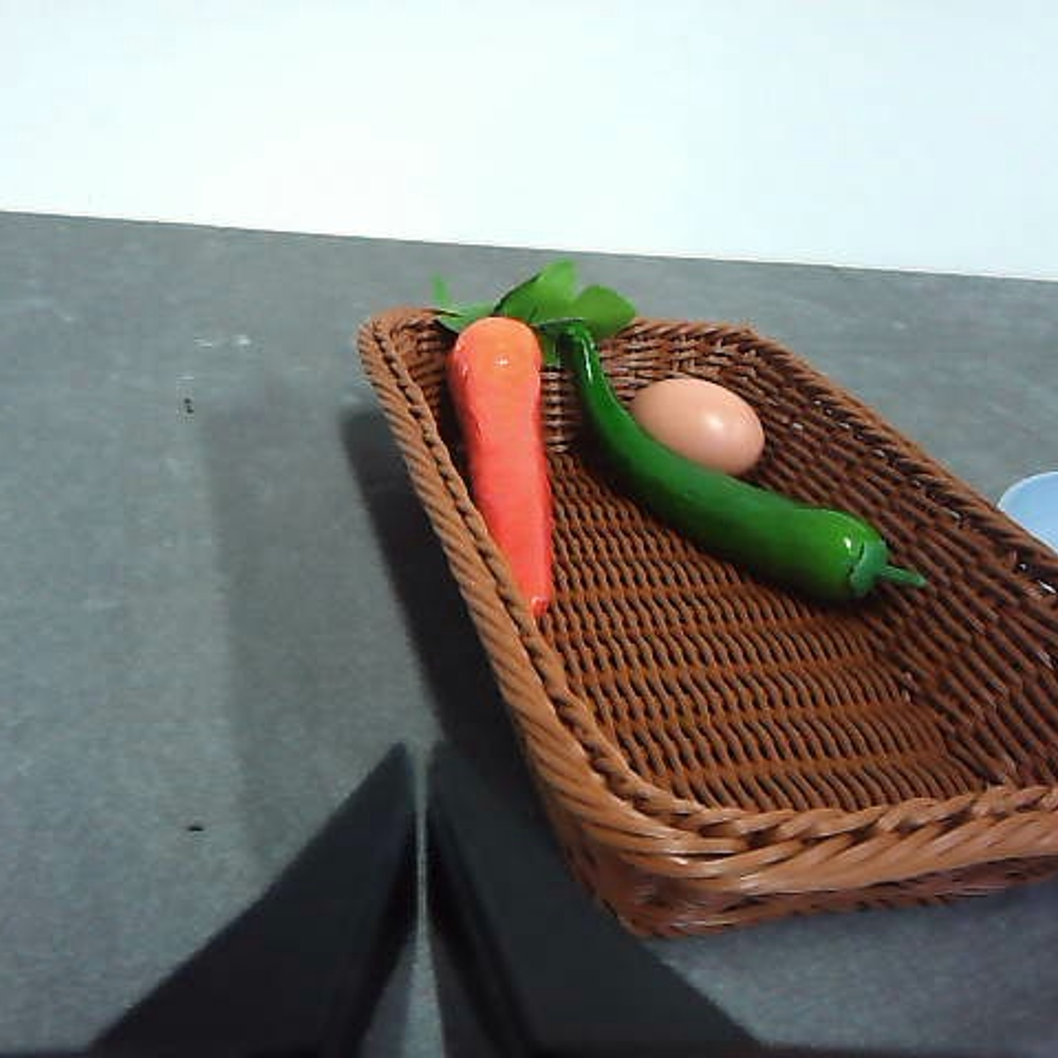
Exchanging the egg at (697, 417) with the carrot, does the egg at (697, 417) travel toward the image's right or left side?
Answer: left
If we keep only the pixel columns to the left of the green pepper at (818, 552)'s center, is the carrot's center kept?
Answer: yes
